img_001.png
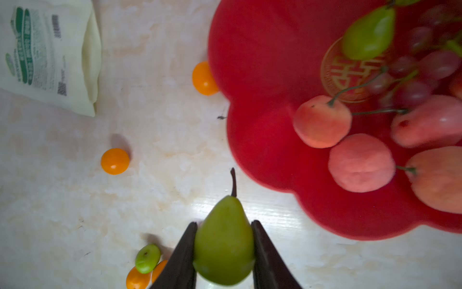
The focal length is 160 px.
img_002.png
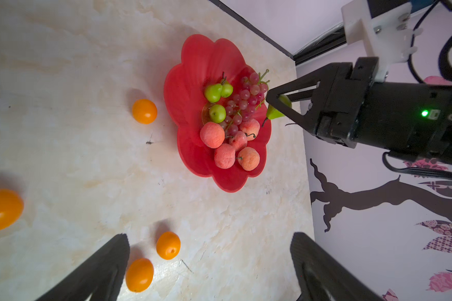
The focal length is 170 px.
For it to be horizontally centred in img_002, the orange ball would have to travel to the right.
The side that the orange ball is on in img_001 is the left.
